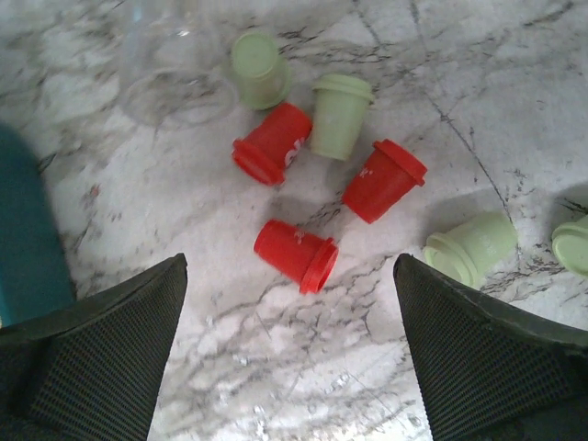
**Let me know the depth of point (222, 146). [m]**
0.231 m.

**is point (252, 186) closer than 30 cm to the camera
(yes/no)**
Yes.

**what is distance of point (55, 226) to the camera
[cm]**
23.7 cm.

